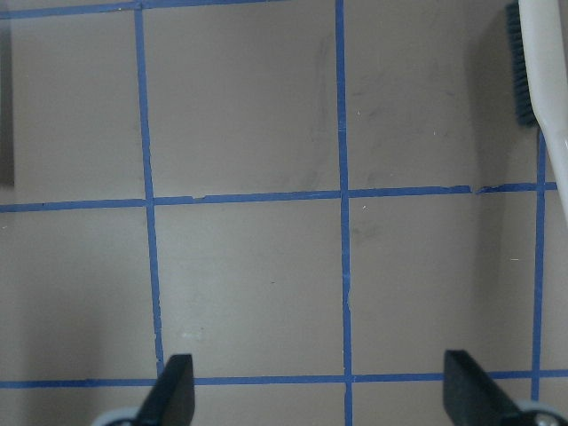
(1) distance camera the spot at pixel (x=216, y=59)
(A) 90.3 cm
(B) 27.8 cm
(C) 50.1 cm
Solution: C
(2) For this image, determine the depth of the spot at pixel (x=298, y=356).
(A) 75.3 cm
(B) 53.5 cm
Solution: B
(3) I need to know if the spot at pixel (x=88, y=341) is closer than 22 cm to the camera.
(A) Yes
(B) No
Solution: B
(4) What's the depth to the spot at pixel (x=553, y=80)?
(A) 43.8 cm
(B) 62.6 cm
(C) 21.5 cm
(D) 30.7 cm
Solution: A
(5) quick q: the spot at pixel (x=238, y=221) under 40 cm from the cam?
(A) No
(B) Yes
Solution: A
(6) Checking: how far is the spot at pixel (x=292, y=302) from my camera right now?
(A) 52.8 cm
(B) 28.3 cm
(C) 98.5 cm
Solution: A
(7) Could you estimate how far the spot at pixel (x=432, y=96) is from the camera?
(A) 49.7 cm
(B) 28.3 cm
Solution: A
